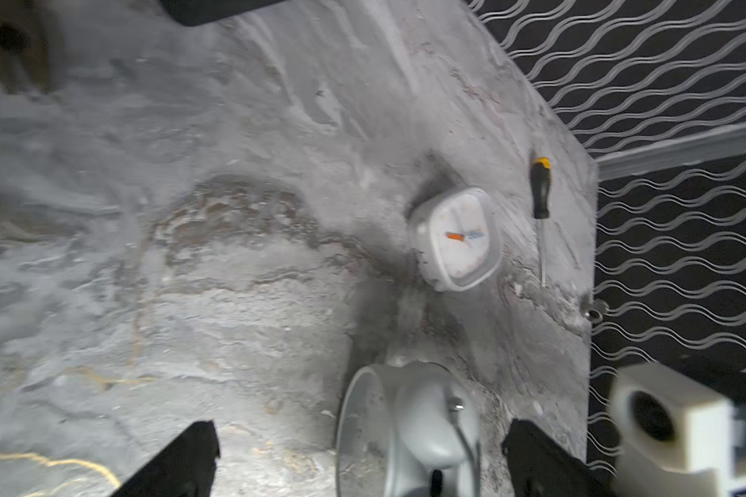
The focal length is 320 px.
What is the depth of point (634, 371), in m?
0.148
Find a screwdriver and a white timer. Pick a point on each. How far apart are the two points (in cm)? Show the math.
Screwdriver: pixel (540, 175), depth ~ 49.7 cm
White timer: pixel (456, 240), depth ~ 32.8 cm
Gap across the image ~ 20.4 cm
Depth gap = 49.7 - 32.8 = 16.9 cm
Straight-line distance = sqrt(gap across the image**2 + depth gap**2) = sqrt(20.4**2 + 16.9**2) = 26.5 cm
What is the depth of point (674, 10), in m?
0.423
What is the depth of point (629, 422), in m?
0.151
